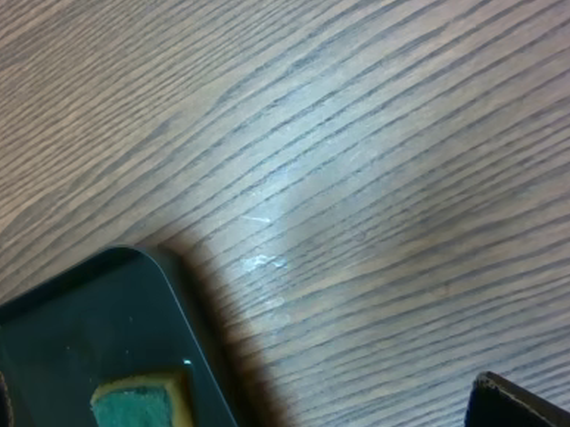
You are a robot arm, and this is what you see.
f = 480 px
Prompt: Turning the picture 90 degrees clockwise into portrait, which half would hold the sponge, the top or bottom?
(1) top (2) bottom
Response: 1

Prompt: Which edge of the sponge, right or left as the camera sees it, should a person grab to hold it at the end farthest from the gripper?
(1) right (2) left
Response: 2

